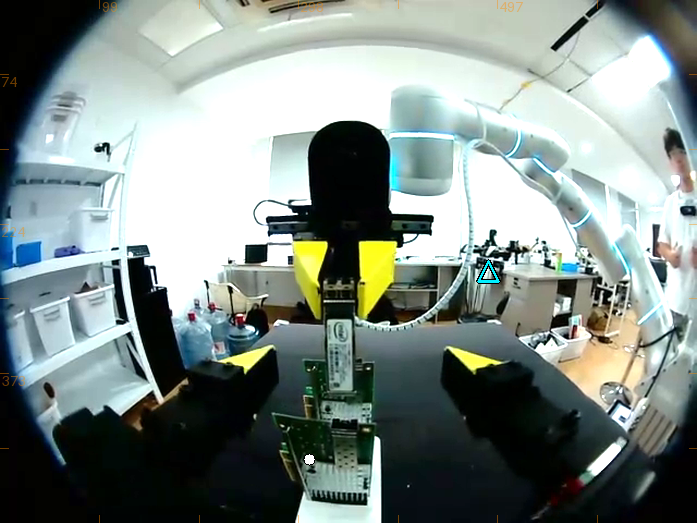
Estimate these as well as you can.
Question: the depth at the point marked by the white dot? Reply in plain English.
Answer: The point marked by the white dot appears at a camera distance of 0.4 ft.

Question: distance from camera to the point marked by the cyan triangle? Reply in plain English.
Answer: The range from the camera to the point marked by the cyan triangle is 6.9 ft.

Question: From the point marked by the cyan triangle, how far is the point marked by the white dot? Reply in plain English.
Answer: The straight-line distance between the point marked by the cyan triangle and the point marked by the white dot is 7.9 ft.

